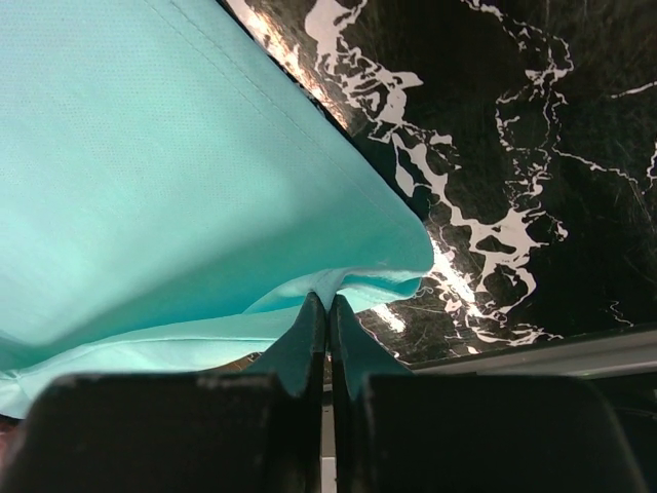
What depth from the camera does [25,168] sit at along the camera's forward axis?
0.610ft

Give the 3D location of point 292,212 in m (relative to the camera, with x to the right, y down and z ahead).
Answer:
(-0.018, -0.017, 0.178)

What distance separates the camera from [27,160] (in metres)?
0.183

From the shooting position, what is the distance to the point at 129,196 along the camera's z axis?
0.623 ft

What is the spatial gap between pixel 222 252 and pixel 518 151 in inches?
5.66

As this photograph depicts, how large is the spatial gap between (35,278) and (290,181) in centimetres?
20.3

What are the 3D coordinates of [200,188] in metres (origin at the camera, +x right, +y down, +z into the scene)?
(-0.058, -0.028, 0.178)

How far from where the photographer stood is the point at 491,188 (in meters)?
0.160

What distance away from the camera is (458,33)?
12.1cm

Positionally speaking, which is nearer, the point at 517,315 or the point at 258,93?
the point at 258,93

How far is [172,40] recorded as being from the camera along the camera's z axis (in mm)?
132

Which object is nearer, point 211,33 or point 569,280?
point 211,33

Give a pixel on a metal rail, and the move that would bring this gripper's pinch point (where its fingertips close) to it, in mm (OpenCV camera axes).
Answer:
(554, 354), offset (137, 44, 94)

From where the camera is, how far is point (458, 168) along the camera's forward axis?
0.156 metres

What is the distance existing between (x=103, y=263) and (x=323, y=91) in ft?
0.564

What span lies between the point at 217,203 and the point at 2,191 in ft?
0.374

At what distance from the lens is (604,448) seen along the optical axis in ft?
0.099

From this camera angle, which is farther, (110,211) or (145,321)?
(145,321)
